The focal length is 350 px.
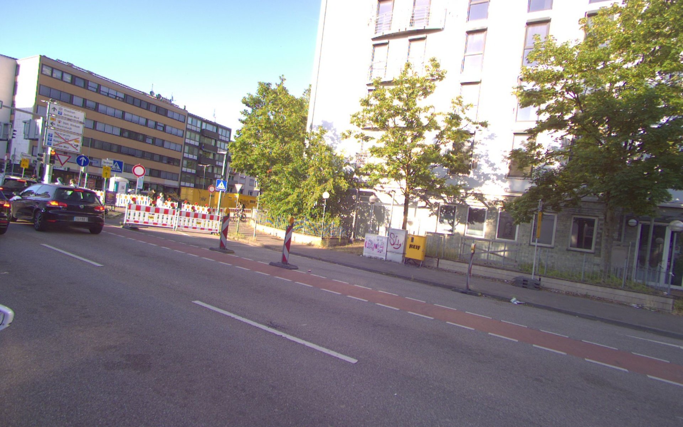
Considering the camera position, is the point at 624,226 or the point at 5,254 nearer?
the point at 5,254

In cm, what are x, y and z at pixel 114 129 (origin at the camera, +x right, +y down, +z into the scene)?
(-3834, -1509, 5881)

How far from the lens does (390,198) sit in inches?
844

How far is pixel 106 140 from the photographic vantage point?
190ft

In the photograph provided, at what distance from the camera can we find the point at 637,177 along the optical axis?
1006 centimetres

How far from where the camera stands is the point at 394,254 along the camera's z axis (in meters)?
15.1

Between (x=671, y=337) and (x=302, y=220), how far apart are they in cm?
1576

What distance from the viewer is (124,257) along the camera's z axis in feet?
27.8

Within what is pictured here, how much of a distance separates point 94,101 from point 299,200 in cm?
5497

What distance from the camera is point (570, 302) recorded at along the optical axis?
10.7m

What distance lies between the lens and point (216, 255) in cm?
1117

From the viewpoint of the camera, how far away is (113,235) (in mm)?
12750

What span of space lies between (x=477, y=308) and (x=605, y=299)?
247 inches

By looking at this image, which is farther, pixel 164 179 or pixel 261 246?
pixel 164 179

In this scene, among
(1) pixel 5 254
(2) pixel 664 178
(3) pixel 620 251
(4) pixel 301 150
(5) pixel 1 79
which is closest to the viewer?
(1) pixel 5 254

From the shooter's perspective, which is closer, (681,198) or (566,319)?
(566,319)

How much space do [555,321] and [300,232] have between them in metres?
13.9

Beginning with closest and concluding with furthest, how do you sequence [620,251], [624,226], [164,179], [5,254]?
[5,254] → [620,251] → [624,226] → [164,179]

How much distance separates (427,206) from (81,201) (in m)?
16.0

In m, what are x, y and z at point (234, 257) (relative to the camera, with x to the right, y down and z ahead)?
(-3.49, 1.06, 11.36)

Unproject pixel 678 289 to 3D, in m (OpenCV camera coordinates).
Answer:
(14.37, 2.73, 15.04)

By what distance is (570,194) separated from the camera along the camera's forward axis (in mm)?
13641

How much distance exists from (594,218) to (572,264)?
233 cm
